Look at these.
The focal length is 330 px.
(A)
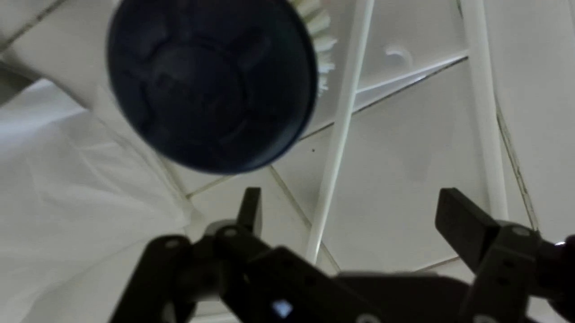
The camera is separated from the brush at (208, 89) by 8.0cm.
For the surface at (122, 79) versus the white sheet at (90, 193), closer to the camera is the surface at (122, 79).
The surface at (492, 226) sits 12.4cm from the camera.
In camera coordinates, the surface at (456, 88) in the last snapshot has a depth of 15.3cm.
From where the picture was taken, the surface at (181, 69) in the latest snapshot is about 7.8cm away.
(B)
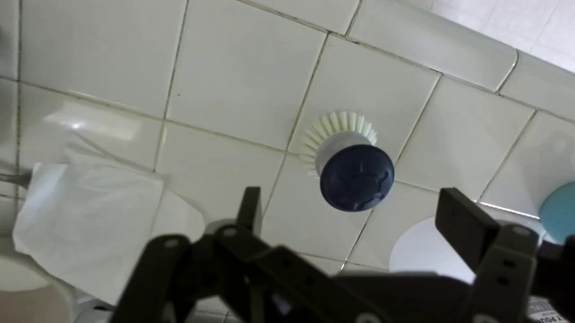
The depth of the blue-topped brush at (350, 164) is 23.9cm.
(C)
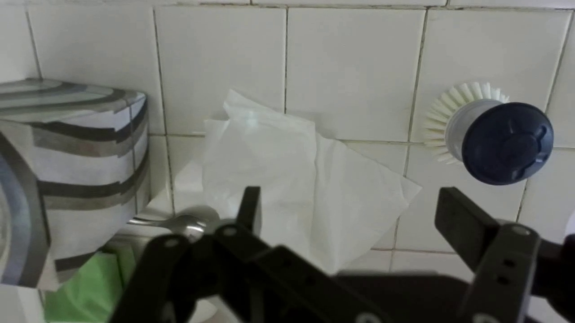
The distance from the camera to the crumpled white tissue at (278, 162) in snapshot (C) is 30.9cm.
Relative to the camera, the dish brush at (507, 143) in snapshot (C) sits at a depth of 21.4cm.
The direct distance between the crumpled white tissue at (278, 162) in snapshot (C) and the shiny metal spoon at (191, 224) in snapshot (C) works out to 10.8cm.
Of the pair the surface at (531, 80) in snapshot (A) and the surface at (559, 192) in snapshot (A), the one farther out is the surface at (559, 192) in snapshot (A).
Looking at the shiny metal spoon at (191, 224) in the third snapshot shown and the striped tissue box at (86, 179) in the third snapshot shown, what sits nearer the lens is the striped tissue box.
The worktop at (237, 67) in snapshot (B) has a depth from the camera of 27.2cm.
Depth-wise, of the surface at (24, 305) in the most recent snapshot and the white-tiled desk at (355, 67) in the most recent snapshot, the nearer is the white-tiled desk at (355, 67) in the most recent snapshot.
